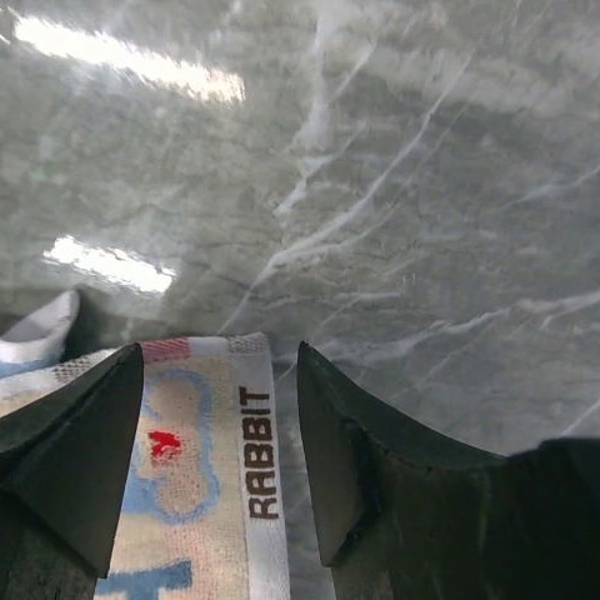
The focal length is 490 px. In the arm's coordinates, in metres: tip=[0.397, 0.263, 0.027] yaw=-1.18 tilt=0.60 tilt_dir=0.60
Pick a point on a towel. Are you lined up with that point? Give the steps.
Towel: at (201, 534)
Going straight down, the gripper lands at: (222, 348)
Error right in the image ≈ -0.005 m
Error up in the image ≈ -0.061 m
Image right, in the arm's axes = (cos(yaw), sin(yaw)) = (cos(-1.18), sin(-1.18)) = (0.381, -0.925)
Image up, in the arm's axes = (-sin(yaw), cos(yaw)) = (0.925, 0.381)
Move = error right · image right + error up · image up = -0.005 · (0.381, -0.925) + (-0.061) · (0.925, 0.381) = (-0.058, -0.019) m
Target = tip + move = (0.397, 0.263) + (-0.058, -0.019) = (0.339, 0.244) m
Length of the move = √((-0.058)² + (-0.019)²) = 0.061 m
Lined up (within 0.02 m)? 0.061 ≥ 0.02, so no
